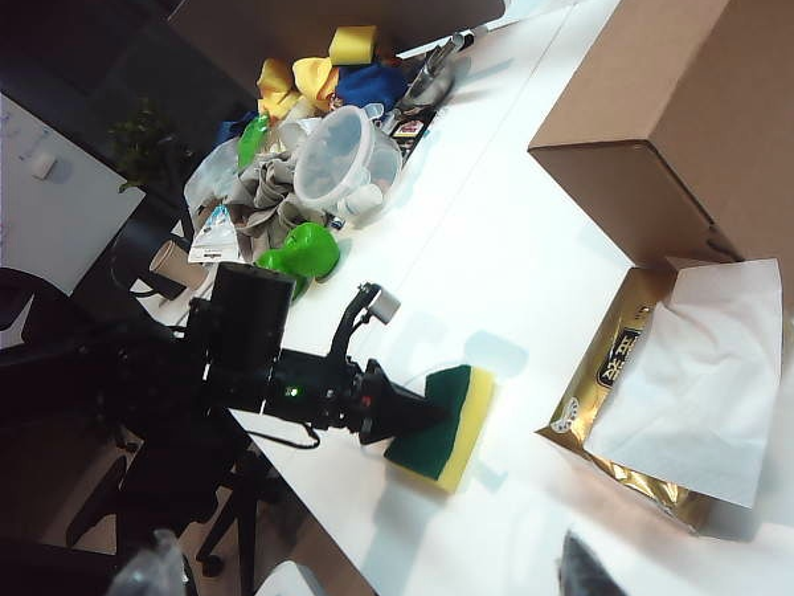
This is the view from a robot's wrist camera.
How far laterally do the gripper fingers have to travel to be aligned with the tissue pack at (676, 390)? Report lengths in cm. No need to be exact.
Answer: right 14 centimetres
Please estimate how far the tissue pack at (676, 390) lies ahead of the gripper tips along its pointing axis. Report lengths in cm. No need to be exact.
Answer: 20 centimetres
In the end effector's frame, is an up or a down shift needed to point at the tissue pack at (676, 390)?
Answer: down
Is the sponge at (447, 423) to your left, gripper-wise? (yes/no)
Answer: no
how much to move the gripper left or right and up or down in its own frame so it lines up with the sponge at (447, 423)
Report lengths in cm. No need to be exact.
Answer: right 2 centimetres, down 27 centimetres
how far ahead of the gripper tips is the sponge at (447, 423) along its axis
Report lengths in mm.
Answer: 324 millimetres
